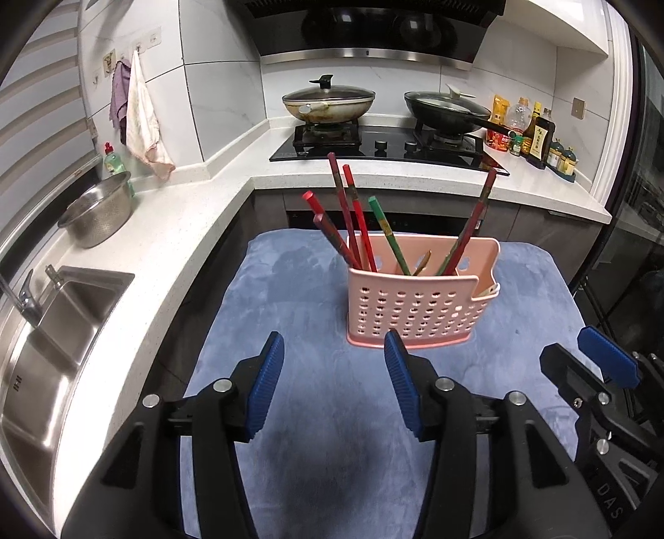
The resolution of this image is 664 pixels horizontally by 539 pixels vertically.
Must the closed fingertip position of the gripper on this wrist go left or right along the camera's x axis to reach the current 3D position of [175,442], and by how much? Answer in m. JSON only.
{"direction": "left", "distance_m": 0.052}

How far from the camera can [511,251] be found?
1.520 ft

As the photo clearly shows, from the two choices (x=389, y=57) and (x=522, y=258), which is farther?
(x=389, y=57)

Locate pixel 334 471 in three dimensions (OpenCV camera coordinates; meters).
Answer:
(0.002, 0.231, 0.225)

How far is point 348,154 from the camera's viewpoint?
0.704 m

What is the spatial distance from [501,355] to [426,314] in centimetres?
16.8

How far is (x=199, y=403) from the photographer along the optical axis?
65 millimetres

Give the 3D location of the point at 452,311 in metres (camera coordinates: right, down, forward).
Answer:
(0.141, 0.050, 0.275)

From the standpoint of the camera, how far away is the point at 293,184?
64.5 centimetres

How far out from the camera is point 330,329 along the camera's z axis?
36.5 cm

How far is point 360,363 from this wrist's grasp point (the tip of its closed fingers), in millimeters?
219

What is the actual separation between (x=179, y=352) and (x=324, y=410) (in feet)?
0.950

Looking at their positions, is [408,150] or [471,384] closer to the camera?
[471,384]

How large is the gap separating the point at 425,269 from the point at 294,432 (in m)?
0.260

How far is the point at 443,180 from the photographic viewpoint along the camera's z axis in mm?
591

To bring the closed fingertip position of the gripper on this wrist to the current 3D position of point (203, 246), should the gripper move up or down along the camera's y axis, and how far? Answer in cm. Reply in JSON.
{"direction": "up", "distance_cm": 7.8}

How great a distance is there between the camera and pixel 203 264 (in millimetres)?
459

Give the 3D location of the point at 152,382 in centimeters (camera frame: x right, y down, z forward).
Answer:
(-28.5, 17.9, 29.9)

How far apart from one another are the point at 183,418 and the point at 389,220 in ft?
2.359

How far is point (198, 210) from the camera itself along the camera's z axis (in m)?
0.524

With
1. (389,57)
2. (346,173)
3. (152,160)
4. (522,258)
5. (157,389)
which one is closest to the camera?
(346,173)

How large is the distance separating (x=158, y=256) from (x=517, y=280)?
701 millimetres

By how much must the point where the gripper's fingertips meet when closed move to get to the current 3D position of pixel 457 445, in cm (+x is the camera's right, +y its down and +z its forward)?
(3.2, 1.0, -8.2)

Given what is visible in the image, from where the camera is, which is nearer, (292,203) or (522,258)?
(522,258)

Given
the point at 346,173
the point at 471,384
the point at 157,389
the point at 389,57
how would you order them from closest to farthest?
1. the point at 346,173
2. the point at 471,384
3. the point at 157,389
4. the point at 389,57

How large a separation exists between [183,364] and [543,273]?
75.4cm

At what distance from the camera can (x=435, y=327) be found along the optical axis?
0.980 ft
